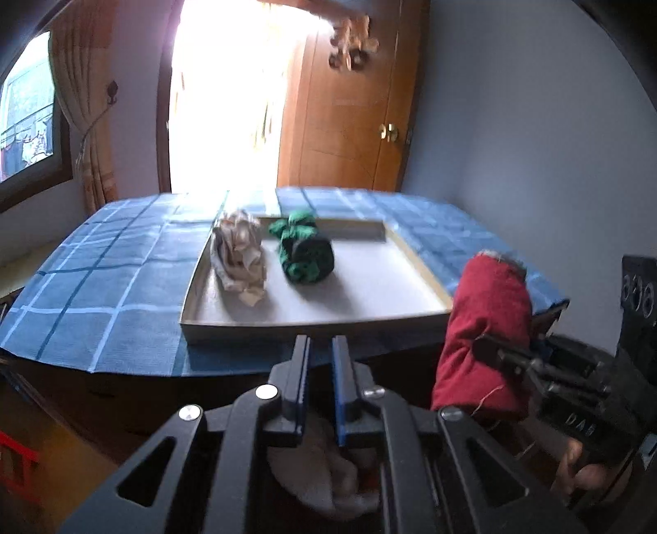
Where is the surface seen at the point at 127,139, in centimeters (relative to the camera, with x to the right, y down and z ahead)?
(-94.3, -69.1, 79.5)

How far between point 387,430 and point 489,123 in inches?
37.99

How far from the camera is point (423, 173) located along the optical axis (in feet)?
2.912

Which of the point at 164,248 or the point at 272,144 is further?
the point at 272,144

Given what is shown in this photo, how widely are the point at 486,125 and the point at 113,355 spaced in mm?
1078

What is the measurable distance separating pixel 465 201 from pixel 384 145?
0.393m

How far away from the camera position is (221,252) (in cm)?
28.3

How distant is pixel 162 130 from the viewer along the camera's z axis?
89.3 centimetres

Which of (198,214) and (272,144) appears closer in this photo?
(198,214)

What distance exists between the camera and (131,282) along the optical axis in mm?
274

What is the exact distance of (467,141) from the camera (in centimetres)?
69.1

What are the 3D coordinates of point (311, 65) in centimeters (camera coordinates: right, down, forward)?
(-6.0, -117.4, 99.5)

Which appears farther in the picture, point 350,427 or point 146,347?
point 146,347

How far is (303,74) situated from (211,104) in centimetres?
154.4

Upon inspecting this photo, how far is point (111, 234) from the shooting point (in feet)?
1.223

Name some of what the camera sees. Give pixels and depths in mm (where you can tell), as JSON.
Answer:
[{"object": "blurred pale cloth", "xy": [329, 477]}, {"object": "red underwear", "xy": [485, 321], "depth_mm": 141}, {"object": "tray", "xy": [312, 329], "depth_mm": 236}]

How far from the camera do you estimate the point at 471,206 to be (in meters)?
0.774

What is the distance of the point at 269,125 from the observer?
2477 millimetres
